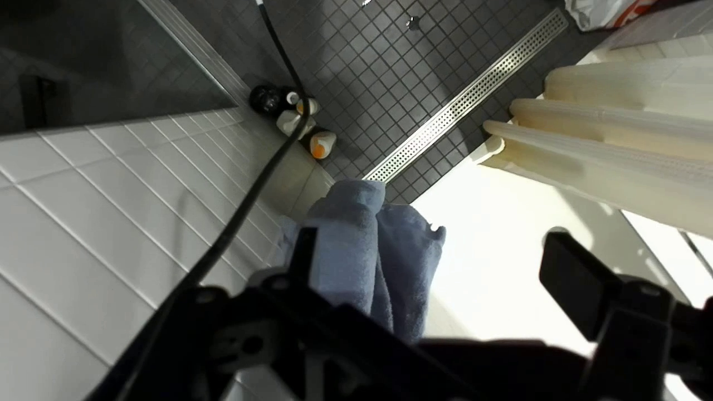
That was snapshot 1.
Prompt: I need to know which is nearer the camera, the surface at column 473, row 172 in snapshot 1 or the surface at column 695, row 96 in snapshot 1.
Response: the surface at column 695, row 96 in snapshot 1

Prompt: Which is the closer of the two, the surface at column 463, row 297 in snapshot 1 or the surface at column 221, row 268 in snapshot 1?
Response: the surface at column 221, row 268 in snapshot 1

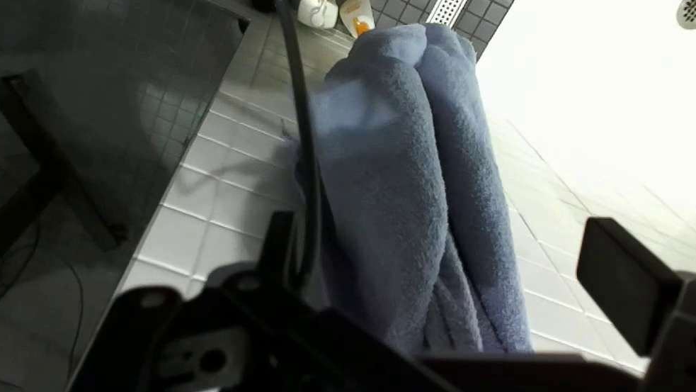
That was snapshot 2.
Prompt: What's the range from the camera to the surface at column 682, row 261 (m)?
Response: 1.04 m

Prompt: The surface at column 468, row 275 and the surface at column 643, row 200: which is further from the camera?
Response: the surface at column 643, row 200

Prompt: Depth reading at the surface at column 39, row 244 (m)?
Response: 1.61 m

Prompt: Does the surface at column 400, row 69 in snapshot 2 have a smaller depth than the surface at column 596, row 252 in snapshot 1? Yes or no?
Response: yes

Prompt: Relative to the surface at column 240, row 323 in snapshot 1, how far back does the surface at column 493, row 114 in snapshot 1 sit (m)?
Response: 1.29 m

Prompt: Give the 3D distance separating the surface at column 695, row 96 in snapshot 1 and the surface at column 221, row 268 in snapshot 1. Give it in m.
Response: 0.94 m

